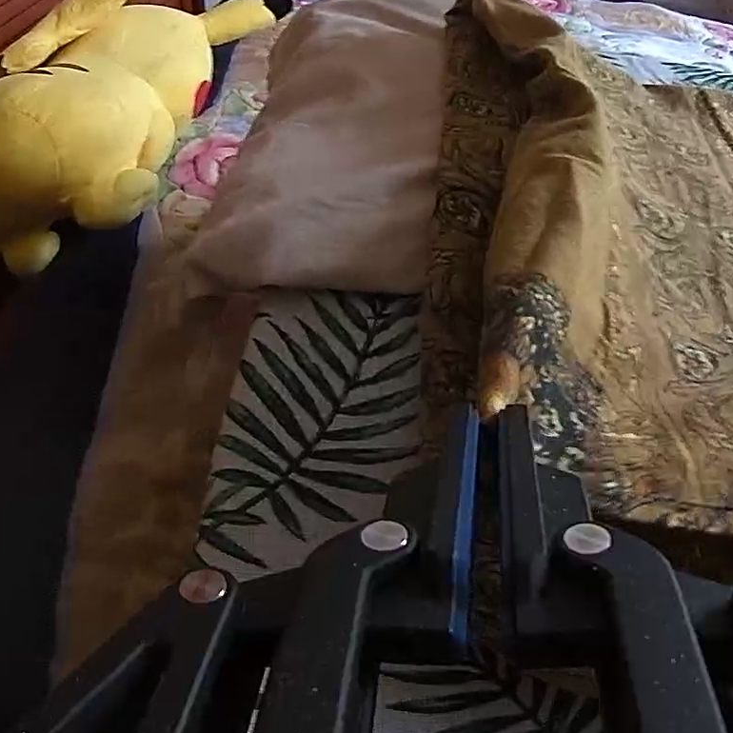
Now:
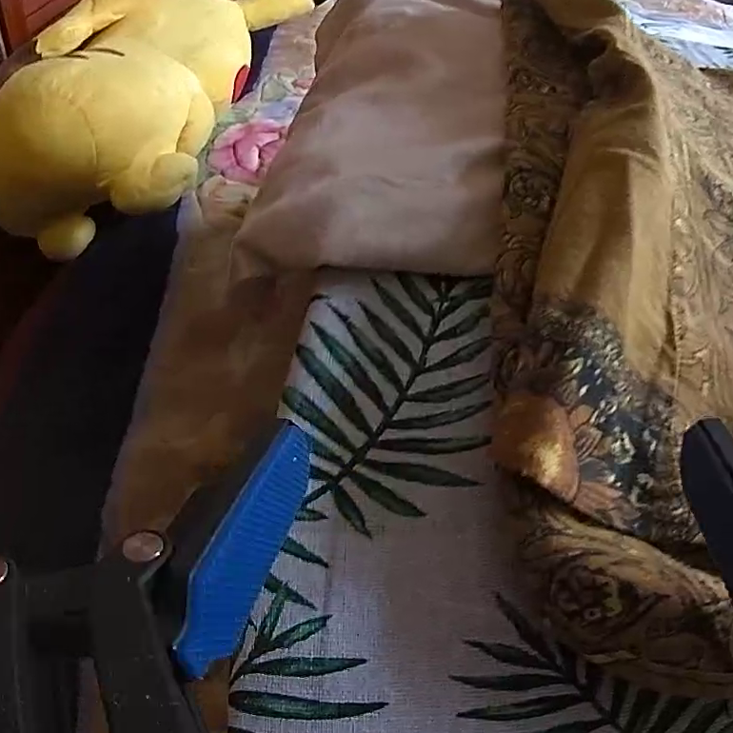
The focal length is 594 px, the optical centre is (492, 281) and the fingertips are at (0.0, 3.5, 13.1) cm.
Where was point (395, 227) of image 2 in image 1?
[332, 248]
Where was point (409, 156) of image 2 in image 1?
[348, 178]
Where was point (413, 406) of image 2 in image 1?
[346, 419]
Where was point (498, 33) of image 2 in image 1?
[440, 55]
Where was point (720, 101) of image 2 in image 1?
[660, 117]
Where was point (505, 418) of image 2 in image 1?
[433, 424]
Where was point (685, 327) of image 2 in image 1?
[621, 322]
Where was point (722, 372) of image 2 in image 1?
[650, 372]
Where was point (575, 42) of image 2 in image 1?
[516, 61]
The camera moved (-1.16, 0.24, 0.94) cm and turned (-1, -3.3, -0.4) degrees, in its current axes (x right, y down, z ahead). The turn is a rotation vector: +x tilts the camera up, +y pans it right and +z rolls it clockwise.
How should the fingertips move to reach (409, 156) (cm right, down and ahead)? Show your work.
Same point in image 1: (348, 178)
Lens distortion: too large to triangulate
Depth by eye: about 20.9 cm
Right of the camera = (x - centre x) * depth / focal length = (409 - 492) * 20.9 / 594 = -2.9 cm
Down from the camera = (y - centre y) * depth / focal length = (156 - 281) * 20.9 / 594 = -4.4 cm
Offset = (right, down, depth) - fingertips = (-2.9, -4.4, 20.9) - (0.0, 3.5, 13.1) = (-2.9, -7.9, 7.8) cm
Would the fingertips close on that exact spot? no
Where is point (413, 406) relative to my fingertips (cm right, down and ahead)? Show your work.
Same point in image 1: (346, 419)
Lens distortion: too large to triangulate
Depth by eye: about 16.3 cm
Right of the camera = (x - centre x) * depth / focal length = (413 - 492) * 16.3 / 594 = -2.2 cm
Down from the camera = (y - centre y) * depth / focal length = (406 - 281) * 16.3 / 594 = 3.4 cm
Offset = (right, down, depth) - fingertips = (-2.2, 3.4, 16.3) - (0.0, 3.5, 13.1) = (-2.2, -0.1, 3.2) cm
Would the fingertips close on that exact spot? no
